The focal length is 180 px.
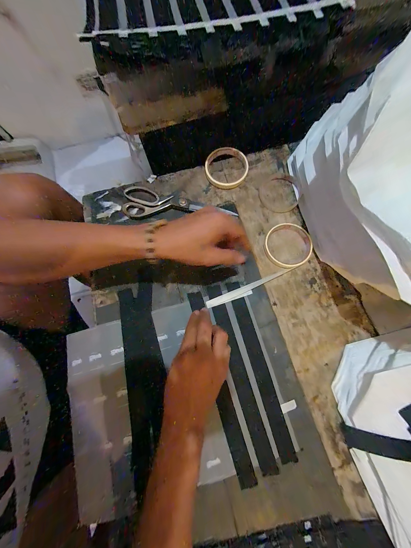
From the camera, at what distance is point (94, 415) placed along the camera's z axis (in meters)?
0.28

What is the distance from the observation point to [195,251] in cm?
23.8

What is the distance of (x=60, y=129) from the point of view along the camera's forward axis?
33.44 inches

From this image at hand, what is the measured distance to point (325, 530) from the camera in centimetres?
24.5

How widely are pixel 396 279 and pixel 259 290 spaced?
6.89 inches

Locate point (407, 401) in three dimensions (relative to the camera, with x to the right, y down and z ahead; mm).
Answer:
(289, 182, 262)

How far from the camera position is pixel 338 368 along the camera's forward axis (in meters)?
0.30

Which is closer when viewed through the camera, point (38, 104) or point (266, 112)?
point (266, 112)

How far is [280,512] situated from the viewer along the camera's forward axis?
253 mm

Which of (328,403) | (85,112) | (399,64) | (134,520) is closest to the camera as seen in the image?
(399,64)

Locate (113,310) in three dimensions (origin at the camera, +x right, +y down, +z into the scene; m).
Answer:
(-0.159, 0.062, 0.316)

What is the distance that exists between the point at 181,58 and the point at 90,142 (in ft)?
2.94

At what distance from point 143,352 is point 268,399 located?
0.22 m

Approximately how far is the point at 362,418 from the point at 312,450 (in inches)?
3.40

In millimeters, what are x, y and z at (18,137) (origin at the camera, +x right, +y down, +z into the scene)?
(-873, -635, 852)

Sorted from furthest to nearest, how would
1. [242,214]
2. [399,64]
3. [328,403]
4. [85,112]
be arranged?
[85,112] → [242,214] → [328,403] → [399,64]

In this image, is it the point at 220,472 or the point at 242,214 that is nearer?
the point at 220,472

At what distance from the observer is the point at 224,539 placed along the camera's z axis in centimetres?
24.5

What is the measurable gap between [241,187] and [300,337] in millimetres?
314

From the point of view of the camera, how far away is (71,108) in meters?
0.77

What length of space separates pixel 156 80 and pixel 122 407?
0.54 m

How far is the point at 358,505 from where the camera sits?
25.3 centimetres

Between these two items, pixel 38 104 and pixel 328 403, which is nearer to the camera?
pixel 328 403
